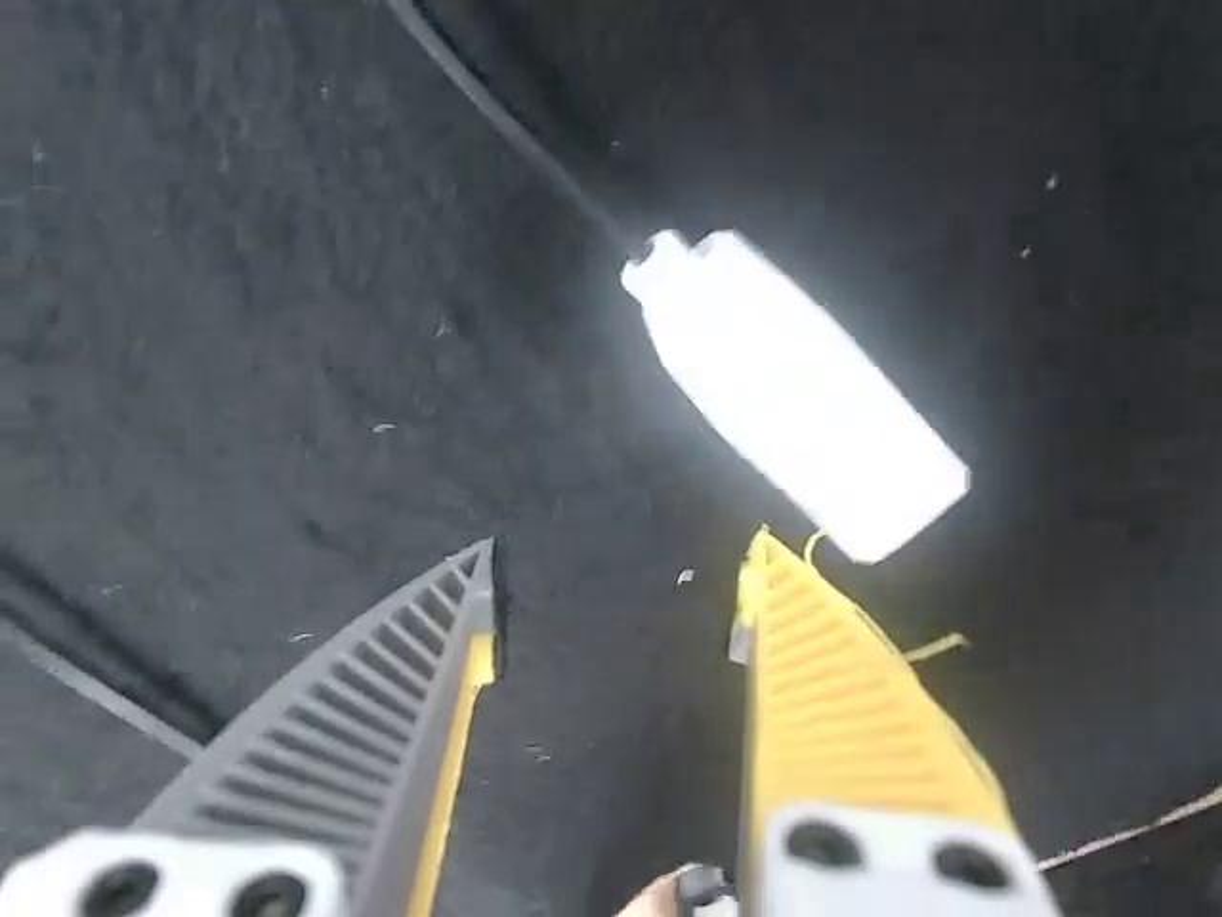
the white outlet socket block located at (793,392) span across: 1.1 in.
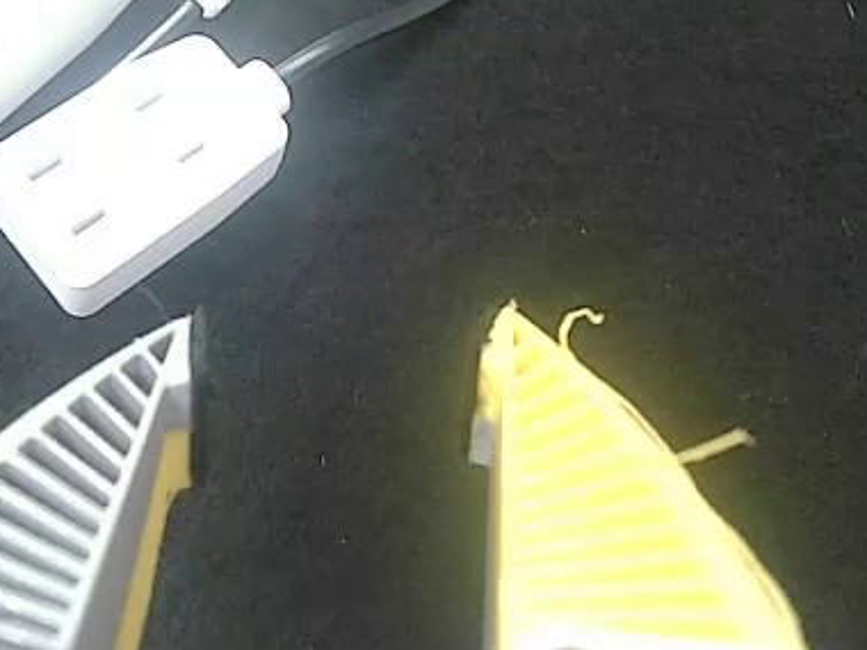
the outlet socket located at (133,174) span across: 1.3 in.
